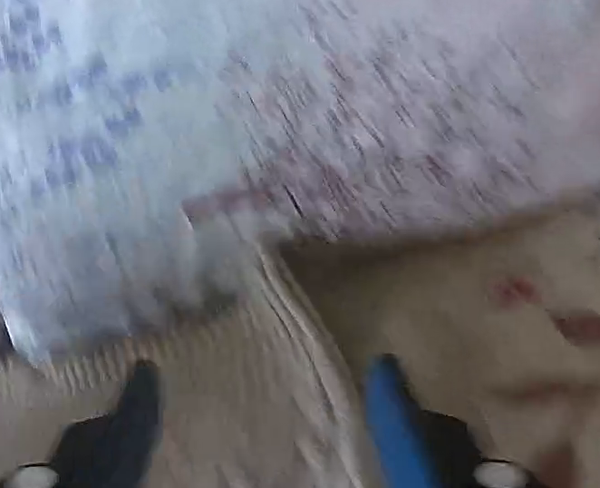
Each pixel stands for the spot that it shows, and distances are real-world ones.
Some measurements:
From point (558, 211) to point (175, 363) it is 18.0 centimeters.
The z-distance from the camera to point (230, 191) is 20.5 centimeters.
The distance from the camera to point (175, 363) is 24.4 centimeters.
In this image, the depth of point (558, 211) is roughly 21.8 centimeters.
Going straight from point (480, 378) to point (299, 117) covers 11.2 centimeters.
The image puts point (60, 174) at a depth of 21.5 centimeters.
